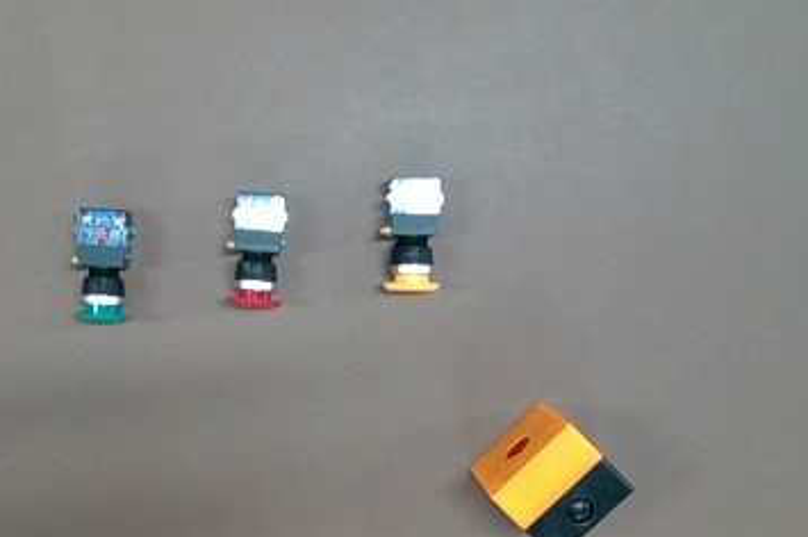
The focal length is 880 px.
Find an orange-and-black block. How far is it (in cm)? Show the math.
Pixel: (547, 476)
Edge pixels: (505, 434), (595, 524)
Apparent size = √((595 - 505)² + (524 - 434)²) = 127 px
True size ≈ 8.9 cm
Depth = focal length · true size / apparent size = 880 · 8.9 / 127 = 61.7 cm
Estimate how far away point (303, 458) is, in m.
0.661
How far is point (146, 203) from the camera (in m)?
0.627
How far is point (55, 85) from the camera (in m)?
0.612
